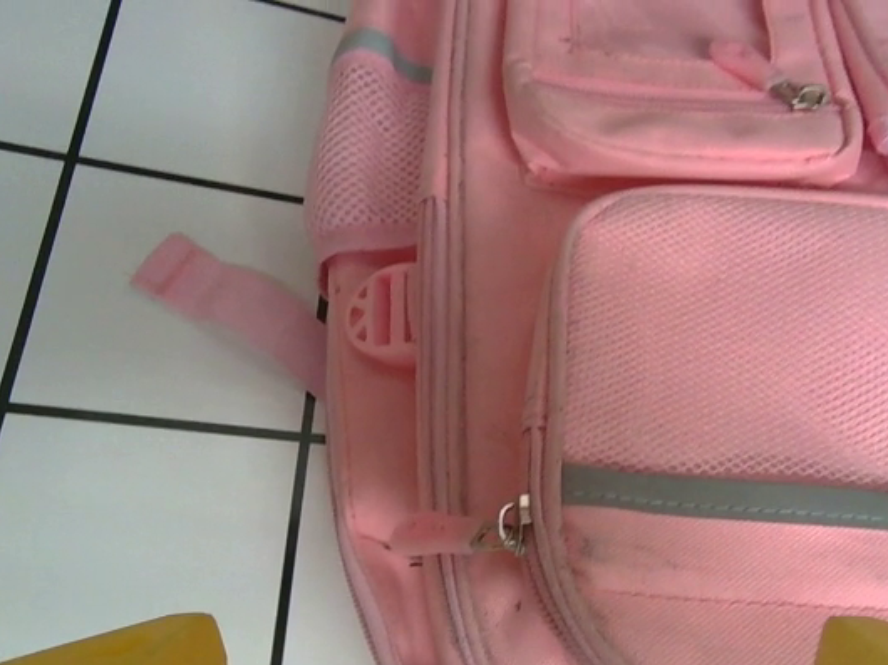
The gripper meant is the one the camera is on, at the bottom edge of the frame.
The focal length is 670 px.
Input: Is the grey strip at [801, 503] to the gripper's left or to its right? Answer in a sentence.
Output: With respect to the fingers, the grey strip at [801, 503] is located on the right.
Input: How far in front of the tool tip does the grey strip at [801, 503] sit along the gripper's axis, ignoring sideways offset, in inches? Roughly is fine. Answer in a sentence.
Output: In the gripper's forward direction, the gap from the tips to the grey strip at [801, 503] measures 2 inches.
